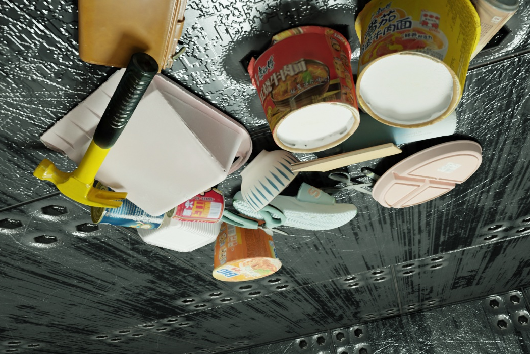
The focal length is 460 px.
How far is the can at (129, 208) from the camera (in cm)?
80.8
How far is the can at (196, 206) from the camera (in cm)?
85.2
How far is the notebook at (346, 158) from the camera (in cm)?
75.3
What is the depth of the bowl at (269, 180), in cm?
77.7
